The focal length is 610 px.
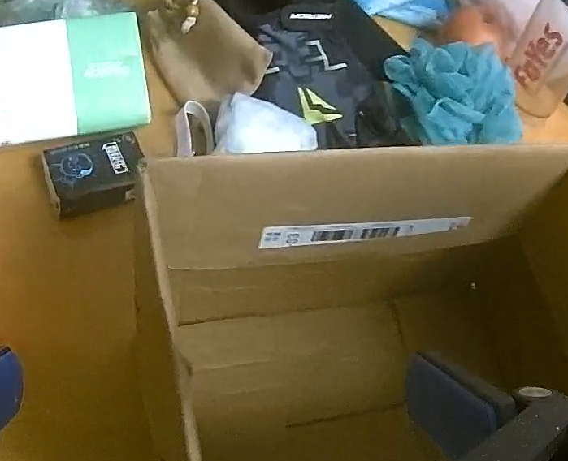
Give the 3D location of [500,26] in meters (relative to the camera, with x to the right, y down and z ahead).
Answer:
(0.231, -0.209, 0.578)

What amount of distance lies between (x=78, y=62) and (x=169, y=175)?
0.20 meters

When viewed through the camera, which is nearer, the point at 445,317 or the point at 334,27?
the point at 445,317

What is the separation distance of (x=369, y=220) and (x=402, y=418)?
0.15m

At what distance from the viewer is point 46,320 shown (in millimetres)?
357

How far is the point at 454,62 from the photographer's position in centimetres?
46.4

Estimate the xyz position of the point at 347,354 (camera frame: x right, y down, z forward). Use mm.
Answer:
(42, 81, 388)

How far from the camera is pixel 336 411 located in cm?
36.6

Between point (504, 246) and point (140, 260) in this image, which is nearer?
point (140, 260)

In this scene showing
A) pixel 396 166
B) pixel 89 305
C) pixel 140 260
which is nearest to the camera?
pixel 140 260

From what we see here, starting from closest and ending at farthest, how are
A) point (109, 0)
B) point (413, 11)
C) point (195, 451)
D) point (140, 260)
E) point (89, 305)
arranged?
point (195, 451) < point (140, 260) < point (89, 305) < point (109, 0) < point (413, 11)

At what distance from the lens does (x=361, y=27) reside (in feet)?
1.56

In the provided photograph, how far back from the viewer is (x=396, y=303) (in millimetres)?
414

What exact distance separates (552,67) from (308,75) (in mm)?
250

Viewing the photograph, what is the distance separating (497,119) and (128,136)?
0.962 feet

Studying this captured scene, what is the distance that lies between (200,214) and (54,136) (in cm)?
18.4

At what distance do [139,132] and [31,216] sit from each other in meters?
0.11

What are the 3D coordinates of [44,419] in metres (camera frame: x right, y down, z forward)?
(-0.138, 0.113, 0.323)

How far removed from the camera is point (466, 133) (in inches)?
18.39

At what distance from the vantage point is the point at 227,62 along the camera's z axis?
46.4cm

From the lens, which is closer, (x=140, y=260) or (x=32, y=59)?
(x=140, y=260)

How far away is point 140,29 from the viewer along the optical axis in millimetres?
528

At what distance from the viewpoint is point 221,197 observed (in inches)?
10.52
